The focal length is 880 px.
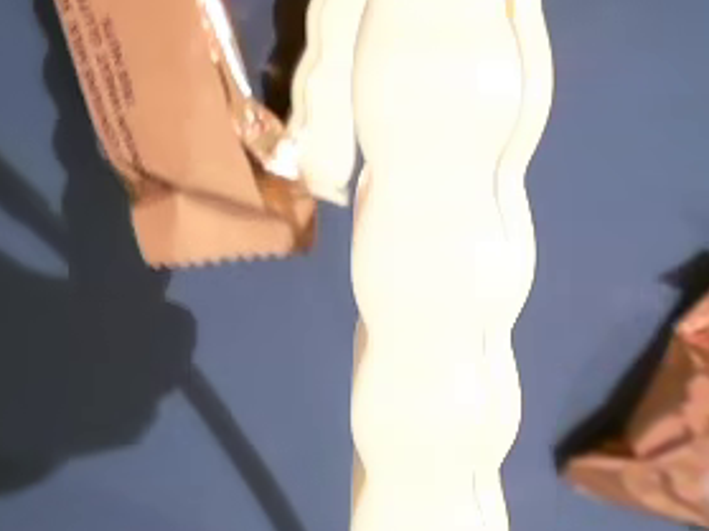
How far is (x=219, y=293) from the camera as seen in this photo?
0.616 ft

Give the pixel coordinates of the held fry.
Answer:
(443, 247)

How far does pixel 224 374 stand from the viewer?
191 millimetres

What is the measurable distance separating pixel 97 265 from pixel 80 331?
0.050 feet

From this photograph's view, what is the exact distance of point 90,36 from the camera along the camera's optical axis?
15.8cm

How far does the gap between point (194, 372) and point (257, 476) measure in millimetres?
28

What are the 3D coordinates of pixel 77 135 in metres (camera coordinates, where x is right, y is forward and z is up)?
(-0.056, 0.182, 0.026)

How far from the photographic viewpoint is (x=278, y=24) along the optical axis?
171 mm

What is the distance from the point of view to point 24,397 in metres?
0.191

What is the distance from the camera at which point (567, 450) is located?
194mm

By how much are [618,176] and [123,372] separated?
0.367ft

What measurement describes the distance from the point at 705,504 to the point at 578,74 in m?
0.091

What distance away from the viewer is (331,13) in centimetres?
15.9

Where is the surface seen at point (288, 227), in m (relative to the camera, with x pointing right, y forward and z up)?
(-0.012, 0.162, 0.007)

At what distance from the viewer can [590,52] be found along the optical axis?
18.2 cm
